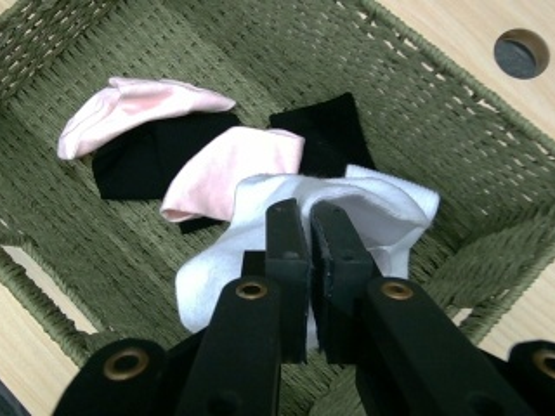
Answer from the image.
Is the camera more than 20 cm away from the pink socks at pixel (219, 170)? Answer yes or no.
yes
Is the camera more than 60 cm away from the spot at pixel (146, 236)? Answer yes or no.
no
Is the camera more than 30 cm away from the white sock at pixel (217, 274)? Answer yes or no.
no
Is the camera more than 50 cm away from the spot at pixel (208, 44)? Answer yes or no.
no
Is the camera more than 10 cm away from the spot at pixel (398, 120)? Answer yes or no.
yes
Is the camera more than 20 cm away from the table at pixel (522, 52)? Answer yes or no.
yes
